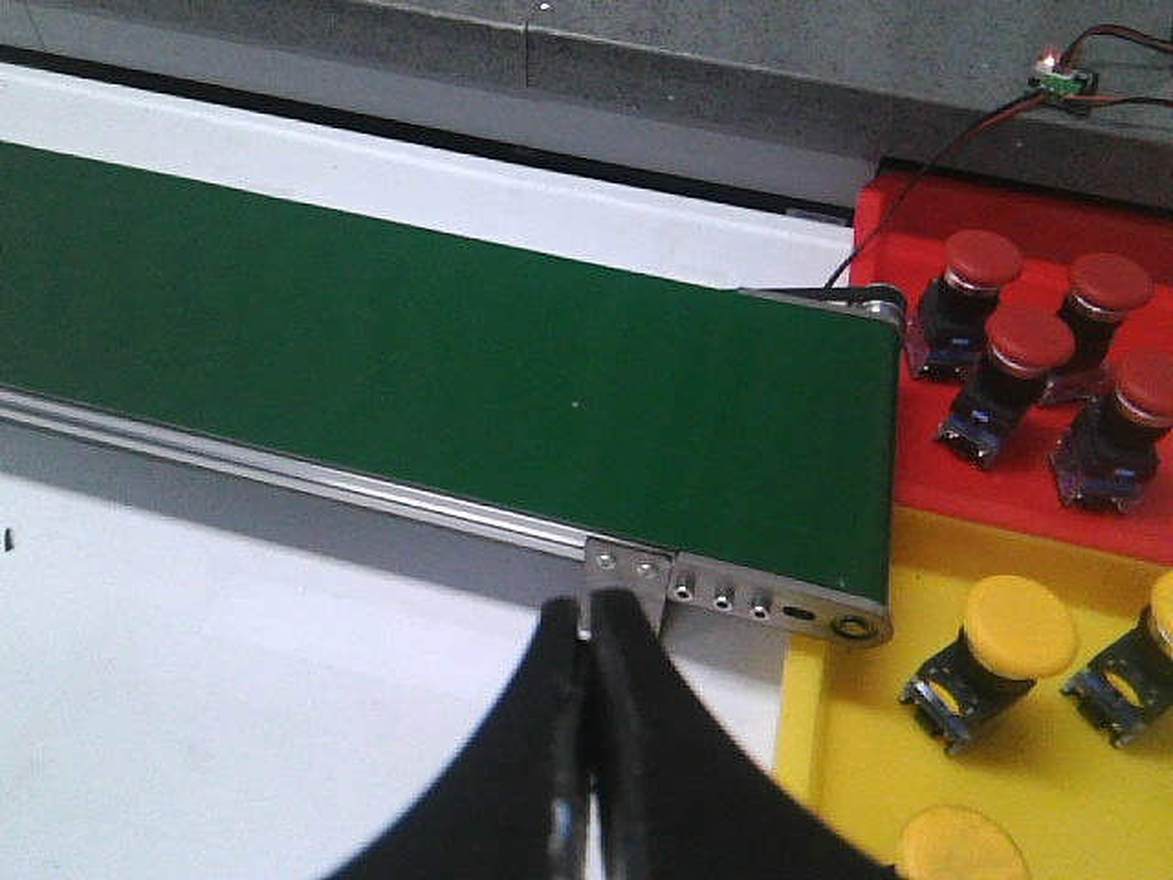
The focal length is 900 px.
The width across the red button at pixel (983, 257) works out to 3.5 centimeters.
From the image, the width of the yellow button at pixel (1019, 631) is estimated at 3.6 centimeters.
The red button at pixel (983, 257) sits 43.5 centimeters from the camera.
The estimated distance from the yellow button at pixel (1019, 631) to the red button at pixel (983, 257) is 20.2 centimeters.
